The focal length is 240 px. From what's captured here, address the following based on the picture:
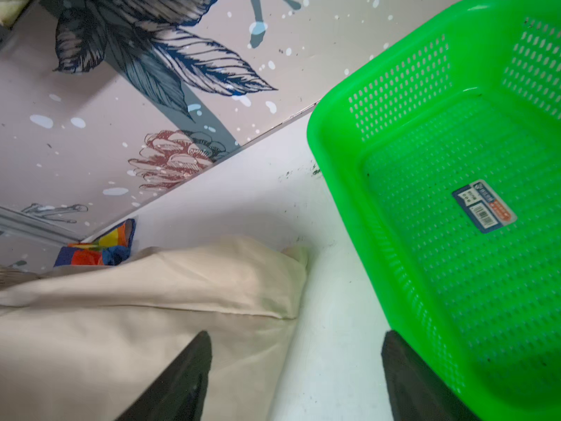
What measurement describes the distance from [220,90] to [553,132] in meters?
0.498

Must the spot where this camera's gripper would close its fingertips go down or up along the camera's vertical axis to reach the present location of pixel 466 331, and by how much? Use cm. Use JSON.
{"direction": "down", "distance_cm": 5.6}

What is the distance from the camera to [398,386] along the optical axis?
0.259 ft

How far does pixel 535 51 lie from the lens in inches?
8.70

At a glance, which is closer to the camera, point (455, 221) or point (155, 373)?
point (155, 373)

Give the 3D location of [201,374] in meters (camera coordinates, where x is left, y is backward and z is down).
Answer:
(0.028, -0.087, 0.054)

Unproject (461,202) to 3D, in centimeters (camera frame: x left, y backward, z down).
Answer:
(-20.3, -25.0, -0.8)

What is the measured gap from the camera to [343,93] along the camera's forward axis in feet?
0.964

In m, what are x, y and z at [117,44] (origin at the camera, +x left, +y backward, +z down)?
(0.268, -0.409, -0.258)

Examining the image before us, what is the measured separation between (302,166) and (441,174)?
212mm

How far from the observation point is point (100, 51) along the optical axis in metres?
0.415

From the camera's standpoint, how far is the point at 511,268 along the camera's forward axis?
0.678 ft

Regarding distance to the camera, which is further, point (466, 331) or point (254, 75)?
point (254, 75)

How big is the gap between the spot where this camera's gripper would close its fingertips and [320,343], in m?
0.208

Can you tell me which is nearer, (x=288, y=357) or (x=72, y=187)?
(x=288, y=357)

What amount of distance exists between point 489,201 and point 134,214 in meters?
0.737

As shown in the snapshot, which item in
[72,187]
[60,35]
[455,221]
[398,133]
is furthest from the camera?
[72,187]

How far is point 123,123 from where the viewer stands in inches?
20.37

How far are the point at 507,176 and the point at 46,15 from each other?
2.147 feet

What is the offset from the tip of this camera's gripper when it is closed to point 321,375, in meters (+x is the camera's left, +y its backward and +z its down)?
(-0.040, -0.166, 0.122)

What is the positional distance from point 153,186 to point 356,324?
24.01 inches

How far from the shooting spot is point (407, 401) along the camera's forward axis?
0.075 meters

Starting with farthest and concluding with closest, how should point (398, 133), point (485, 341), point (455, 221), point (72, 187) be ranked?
point (72, 187) > point (398, 133) > point (455, 221) > point (485, 341)

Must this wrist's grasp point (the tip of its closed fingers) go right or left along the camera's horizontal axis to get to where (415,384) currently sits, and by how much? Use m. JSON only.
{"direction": "right", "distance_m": 0.034}

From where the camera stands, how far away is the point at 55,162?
58.2cm

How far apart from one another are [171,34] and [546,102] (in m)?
0.518

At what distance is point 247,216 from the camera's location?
1.414 feet
